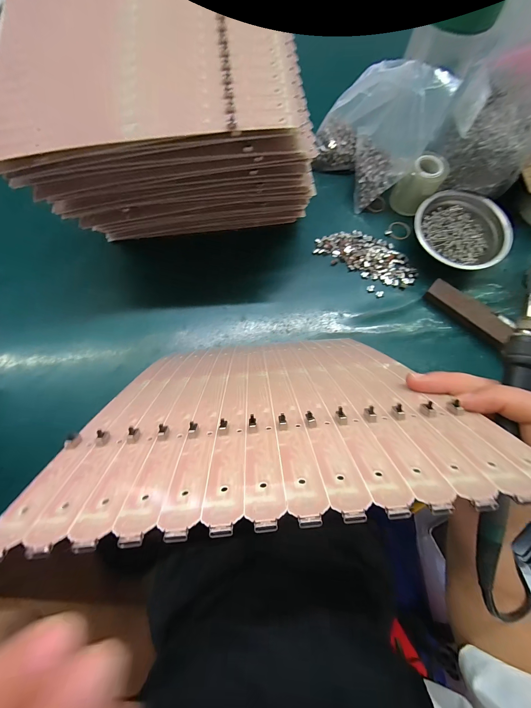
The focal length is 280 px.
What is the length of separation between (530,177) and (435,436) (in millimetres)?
506

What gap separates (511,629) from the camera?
241mm

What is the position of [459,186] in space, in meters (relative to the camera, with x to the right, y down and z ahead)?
(0.290, -0.250, 0.419)

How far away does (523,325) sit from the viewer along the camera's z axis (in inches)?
6.87

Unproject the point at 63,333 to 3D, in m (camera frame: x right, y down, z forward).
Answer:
(-0.295, -0.030, 0.409)

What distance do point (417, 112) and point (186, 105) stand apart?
0.959ft

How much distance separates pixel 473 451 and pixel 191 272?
1.343 ft

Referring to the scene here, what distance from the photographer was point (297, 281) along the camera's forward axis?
0.415 m

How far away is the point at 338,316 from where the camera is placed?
399 millimetres

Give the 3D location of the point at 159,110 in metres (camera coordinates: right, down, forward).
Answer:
(-0.093, -0.214, 0.246)

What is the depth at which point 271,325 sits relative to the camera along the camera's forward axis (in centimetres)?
39.4

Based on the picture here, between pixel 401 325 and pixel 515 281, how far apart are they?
199 mm

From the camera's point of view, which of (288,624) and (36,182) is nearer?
(288,624)

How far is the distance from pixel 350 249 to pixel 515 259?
26.2 centimetres

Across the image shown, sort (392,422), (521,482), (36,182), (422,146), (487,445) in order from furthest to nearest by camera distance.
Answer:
(422,146) → (36,182) → (392,422) → (487,445) → (521,482)

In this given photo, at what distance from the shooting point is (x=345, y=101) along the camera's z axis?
1.342 feet

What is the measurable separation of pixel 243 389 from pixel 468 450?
142 mm

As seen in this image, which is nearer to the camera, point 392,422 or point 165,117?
point 392,422

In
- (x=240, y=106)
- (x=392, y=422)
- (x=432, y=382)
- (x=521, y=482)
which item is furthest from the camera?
(x=240, y=106)

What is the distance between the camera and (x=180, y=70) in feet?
0.849

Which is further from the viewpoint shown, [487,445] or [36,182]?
[36,182]

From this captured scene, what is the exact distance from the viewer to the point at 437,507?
0.354ft

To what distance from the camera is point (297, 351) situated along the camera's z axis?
1.032ft
